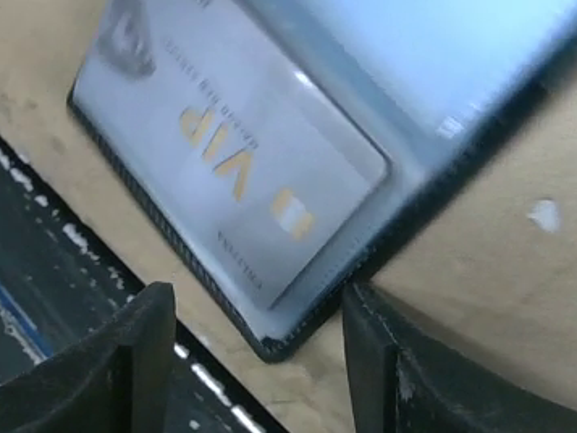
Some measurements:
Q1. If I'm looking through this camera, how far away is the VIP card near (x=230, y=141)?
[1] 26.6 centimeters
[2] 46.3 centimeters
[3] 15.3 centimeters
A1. [3]

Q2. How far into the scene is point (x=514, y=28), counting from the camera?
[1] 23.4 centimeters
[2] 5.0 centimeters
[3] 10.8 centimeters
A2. [3]

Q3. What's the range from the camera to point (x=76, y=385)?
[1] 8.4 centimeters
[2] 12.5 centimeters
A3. [1]

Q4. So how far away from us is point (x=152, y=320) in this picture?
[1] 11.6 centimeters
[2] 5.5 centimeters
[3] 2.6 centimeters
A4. [1]

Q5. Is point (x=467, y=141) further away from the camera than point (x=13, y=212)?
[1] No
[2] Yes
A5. [1]

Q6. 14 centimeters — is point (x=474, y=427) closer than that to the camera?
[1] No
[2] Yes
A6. [2]

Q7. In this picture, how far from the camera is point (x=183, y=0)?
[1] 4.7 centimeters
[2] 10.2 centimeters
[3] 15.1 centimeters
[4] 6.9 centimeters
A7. [3]

